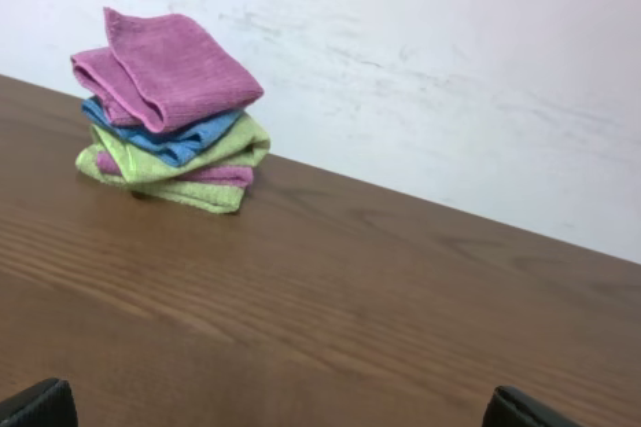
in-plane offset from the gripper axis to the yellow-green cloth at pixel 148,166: 11.8 centimetres to the left, 4.1 centimetres down
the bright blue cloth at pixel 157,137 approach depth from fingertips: 34.2 centimetres
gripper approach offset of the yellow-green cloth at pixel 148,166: 33.0 centimetres
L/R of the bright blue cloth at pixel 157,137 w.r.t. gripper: left
